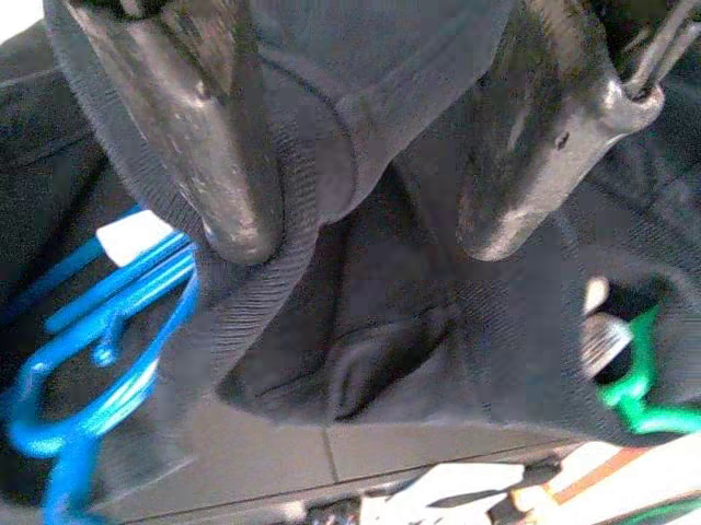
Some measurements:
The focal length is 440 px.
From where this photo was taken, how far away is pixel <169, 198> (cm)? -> 10 centimeters
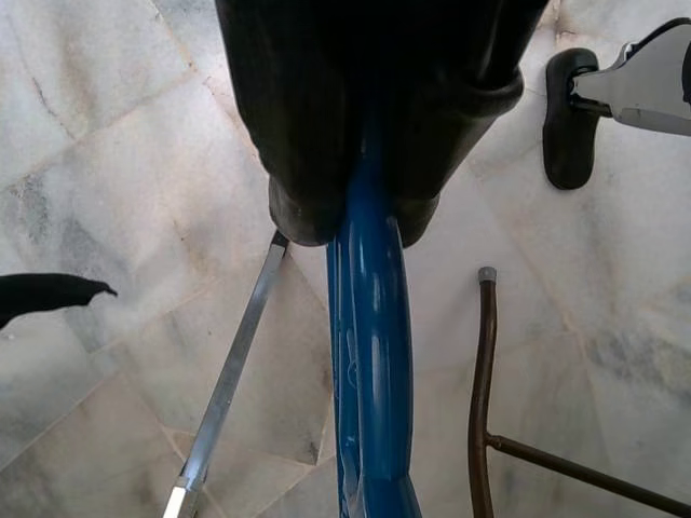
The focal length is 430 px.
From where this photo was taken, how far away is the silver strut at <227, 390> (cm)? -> 43 centimeters
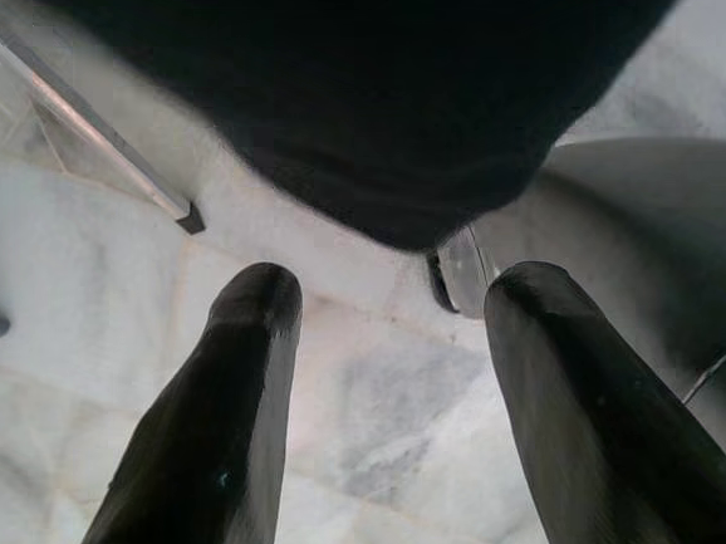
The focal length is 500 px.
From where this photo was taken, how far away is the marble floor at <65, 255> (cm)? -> 62 centimeters
